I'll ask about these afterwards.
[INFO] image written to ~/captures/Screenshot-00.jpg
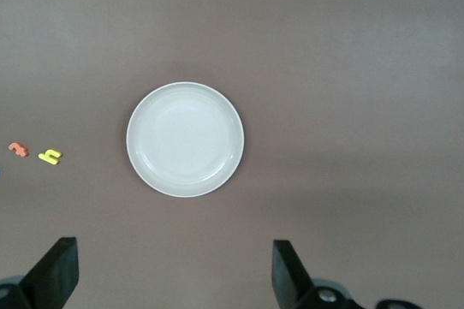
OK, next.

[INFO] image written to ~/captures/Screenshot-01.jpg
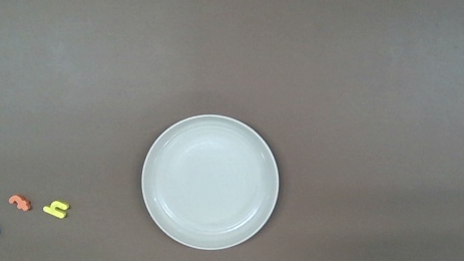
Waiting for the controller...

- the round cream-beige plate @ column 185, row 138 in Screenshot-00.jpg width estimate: 0.201 meters
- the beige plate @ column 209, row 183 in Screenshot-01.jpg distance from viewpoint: 0.583 meters
